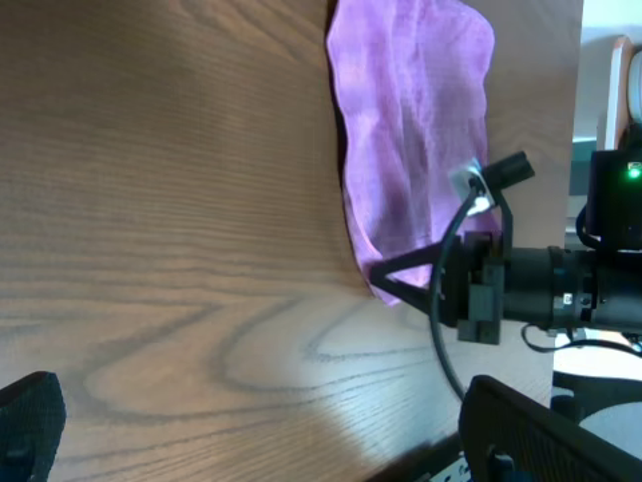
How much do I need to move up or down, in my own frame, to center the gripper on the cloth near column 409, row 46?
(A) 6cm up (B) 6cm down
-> (A)
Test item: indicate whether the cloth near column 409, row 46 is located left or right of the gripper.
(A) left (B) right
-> (B)
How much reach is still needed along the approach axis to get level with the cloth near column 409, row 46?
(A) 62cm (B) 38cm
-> (B)
